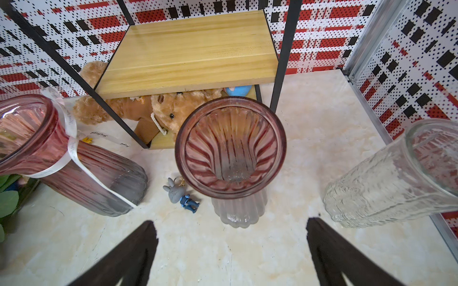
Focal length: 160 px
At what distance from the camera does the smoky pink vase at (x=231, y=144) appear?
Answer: Looks like 0.195 m.
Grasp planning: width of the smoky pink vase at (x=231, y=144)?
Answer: Probably around 0.090 m.
